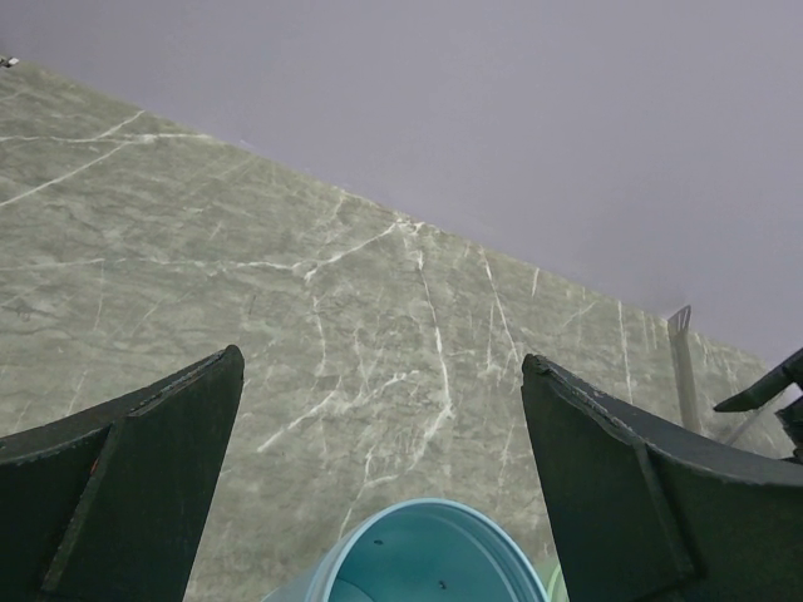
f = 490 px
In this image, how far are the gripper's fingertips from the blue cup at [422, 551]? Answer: The Euclidean distance from the gripper fingertips to the blue cup at [422, 551] is 154 millimetres.
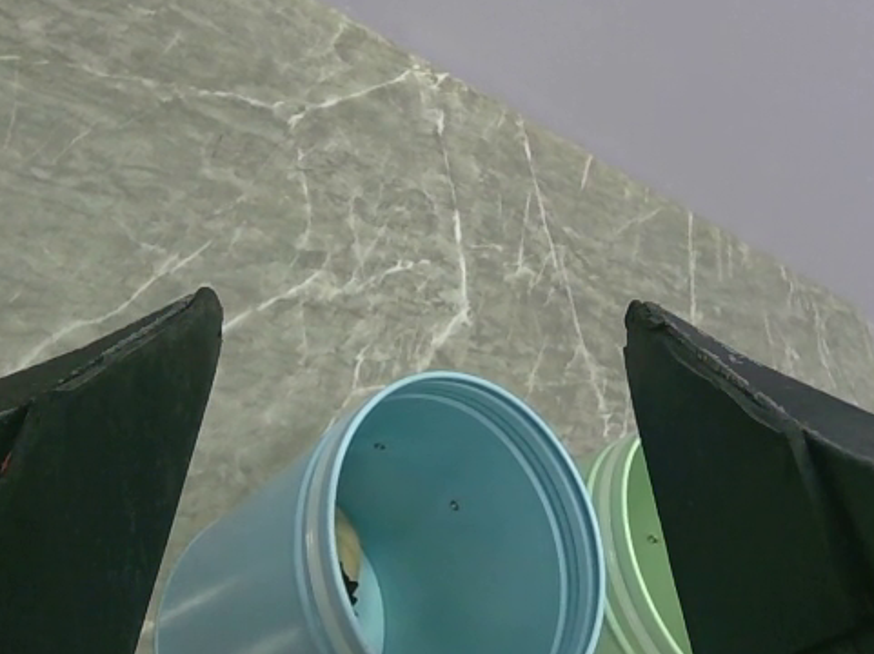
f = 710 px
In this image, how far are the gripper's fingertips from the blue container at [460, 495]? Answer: The Euclidean distance from the gripper fingertips to the blue container at [460, 495] is 169 millimetres.
